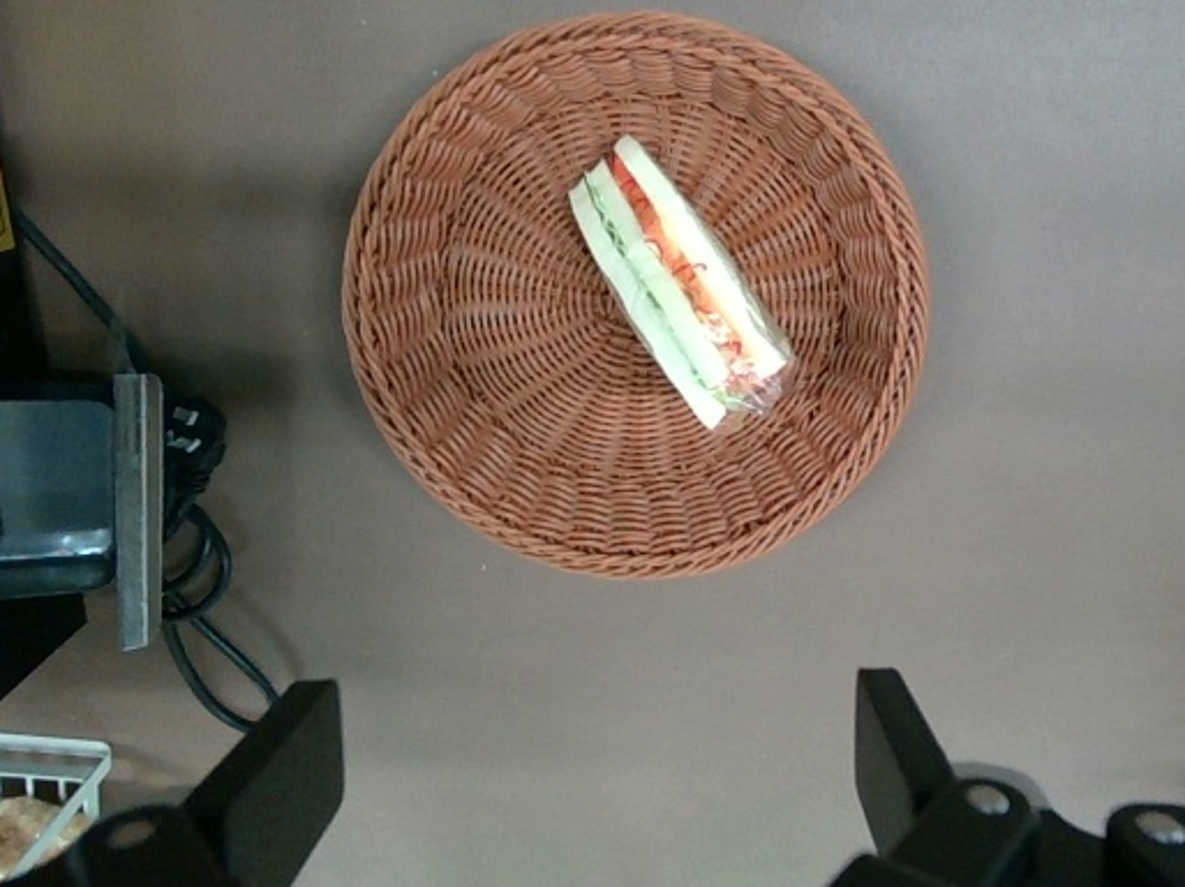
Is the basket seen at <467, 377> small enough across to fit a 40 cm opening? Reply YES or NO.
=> YES
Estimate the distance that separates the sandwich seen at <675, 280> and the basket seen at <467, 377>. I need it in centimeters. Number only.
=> 16.1
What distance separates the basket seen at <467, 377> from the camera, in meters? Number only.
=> 0.498
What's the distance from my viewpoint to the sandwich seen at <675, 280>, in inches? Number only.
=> 15.8
